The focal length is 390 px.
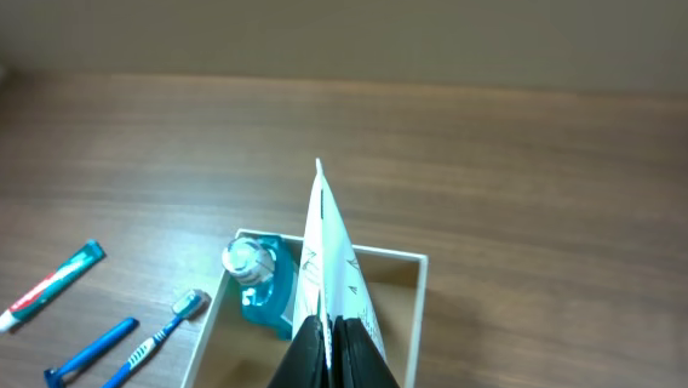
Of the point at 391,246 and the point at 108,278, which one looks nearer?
the point at 391,246

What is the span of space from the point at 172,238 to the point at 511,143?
0.46m

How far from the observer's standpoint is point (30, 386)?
0.45 metres

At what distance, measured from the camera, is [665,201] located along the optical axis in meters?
0.44

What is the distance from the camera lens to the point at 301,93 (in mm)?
609

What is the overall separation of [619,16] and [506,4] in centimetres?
11.9

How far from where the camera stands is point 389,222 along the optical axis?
0.48m

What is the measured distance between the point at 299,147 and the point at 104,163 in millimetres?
317

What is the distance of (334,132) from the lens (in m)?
0.56

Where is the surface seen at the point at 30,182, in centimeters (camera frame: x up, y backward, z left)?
(1.8, -61.3, 49.9)

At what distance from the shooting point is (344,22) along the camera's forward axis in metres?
0.50

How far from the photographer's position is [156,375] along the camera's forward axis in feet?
1.43

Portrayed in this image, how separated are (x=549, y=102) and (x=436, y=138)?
16.0 cm

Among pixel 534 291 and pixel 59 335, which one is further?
pixel 59 335

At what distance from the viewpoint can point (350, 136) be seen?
0.55 meters

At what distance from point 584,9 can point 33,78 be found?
928 mm

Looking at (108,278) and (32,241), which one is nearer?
(108,278)

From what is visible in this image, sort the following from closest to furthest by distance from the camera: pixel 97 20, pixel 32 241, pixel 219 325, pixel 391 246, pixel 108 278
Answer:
1. pixel 219 325
2. pixel 391 246
3. pixel 108 278
4. pixel 32 241
5. pixel 97 20

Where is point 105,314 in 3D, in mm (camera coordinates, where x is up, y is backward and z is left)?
(-150, -482, 296)

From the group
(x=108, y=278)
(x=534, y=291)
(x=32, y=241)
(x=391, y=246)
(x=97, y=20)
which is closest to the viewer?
(x=534, y=291)

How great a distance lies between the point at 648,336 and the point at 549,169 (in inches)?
7.89

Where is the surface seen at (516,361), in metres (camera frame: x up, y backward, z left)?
(-0.165, -0.387, -0.169)

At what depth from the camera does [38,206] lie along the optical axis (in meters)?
0.59
